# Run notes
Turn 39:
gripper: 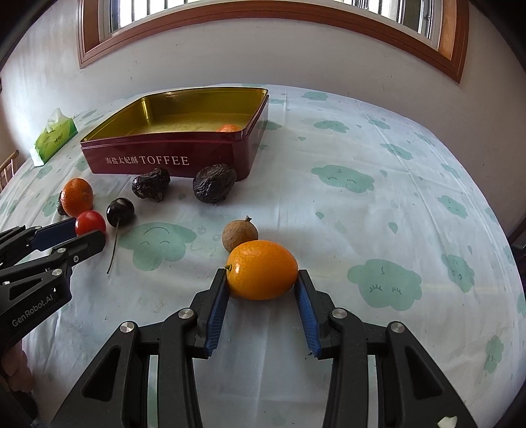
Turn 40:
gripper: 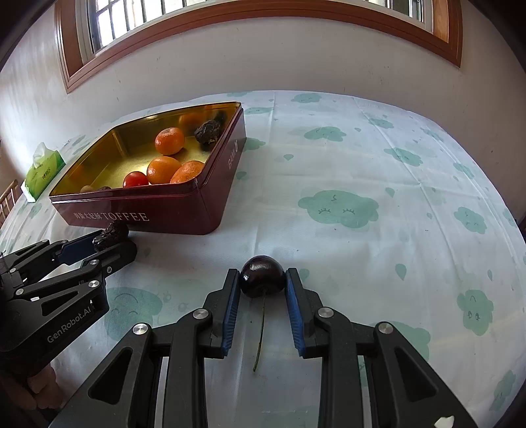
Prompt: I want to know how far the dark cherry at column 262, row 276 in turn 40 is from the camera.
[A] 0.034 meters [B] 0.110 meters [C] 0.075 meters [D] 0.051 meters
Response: [B] 0.110 meters

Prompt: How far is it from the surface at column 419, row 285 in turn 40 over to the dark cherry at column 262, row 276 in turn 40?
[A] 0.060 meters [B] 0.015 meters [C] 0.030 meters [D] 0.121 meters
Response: [D] 0.121 meters

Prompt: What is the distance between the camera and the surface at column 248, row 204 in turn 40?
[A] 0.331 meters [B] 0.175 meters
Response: [B] 0.175 meters

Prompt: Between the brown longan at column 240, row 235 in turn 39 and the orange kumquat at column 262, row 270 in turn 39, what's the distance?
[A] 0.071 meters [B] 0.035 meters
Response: [B] 0.035 meters

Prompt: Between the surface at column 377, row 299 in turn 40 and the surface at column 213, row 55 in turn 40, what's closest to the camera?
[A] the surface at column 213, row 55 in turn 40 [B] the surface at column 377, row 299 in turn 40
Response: [B] the surface at column 377, row 299 in turn 40

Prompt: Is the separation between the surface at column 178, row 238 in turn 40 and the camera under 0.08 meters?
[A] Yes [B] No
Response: [B] No

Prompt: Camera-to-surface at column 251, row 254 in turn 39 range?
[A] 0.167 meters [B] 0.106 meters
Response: [B] 0.106 meters

